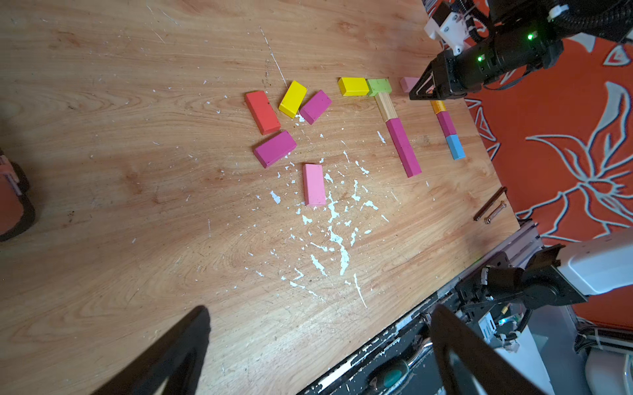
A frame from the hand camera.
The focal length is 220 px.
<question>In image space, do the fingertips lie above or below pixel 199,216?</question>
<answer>below</answer>
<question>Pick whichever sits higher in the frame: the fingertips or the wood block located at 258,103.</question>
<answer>the wood block located at 258,103</answer>
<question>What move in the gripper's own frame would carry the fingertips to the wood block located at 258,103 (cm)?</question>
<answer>9.2 cm to the left, 4.8 cm up and 29.0 cm forward</answer>
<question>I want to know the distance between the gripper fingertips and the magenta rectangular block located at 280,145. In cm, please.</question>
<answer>26.7 cm</answer>
